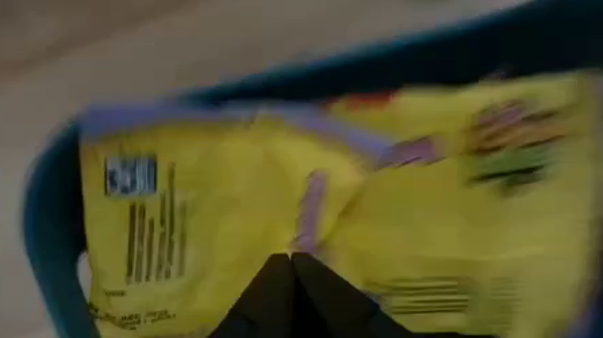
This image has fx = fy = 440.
- What gripper opening do I need for the yellow candy packet @ (464, 241)? Report lengths in cm. Roughly is fine. Spell it out.
- Six centimetres
- How far away from the viewer does the yellow candy packet @ (464, 241) sit? Report lengths in cm. Roughly is fine. Spell it out.
- Twelve centimetres
